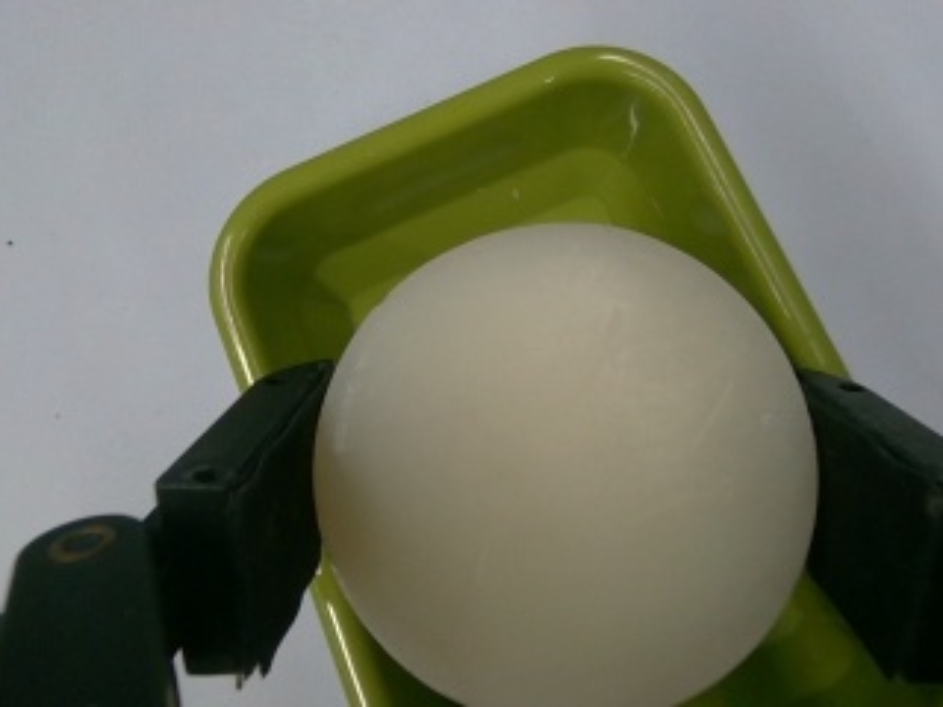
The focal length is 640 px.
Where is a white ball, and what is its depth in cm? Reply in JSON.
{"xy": [564, 443], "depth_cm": 7.1}
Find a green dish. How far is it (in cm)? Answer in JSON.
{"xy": [579, 139], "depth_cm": 12.4}
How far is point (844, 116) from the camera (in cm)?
14.4
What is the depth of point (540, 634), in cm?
7.2
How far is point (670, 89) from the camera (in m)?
0.109
